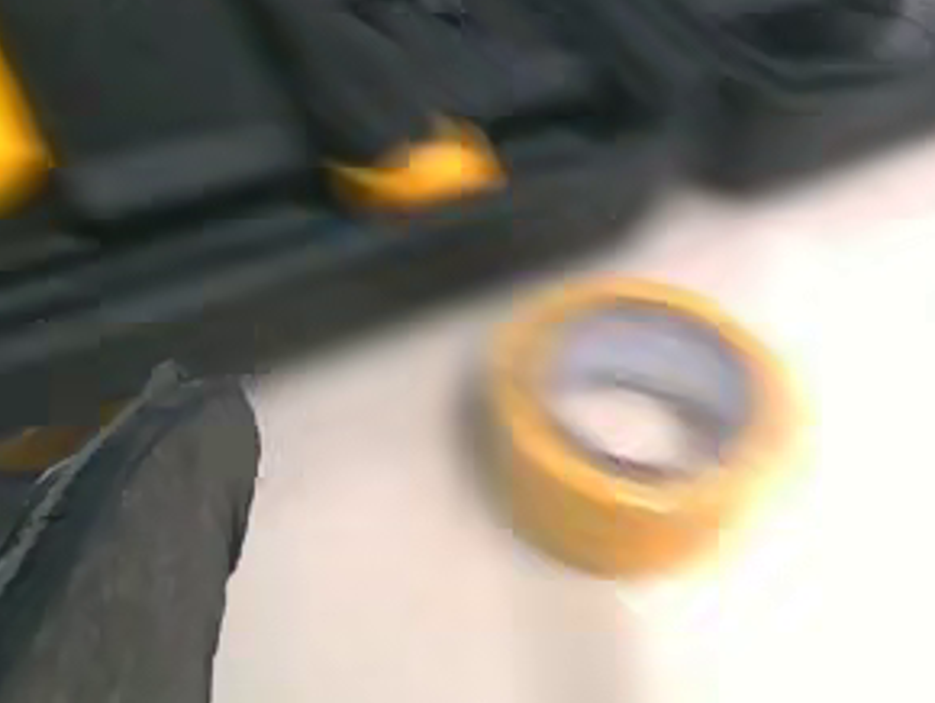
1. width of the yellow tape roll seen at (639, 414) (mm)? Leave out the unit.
46
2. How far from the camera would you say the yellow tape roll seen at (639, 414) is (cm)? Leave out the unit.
20.5
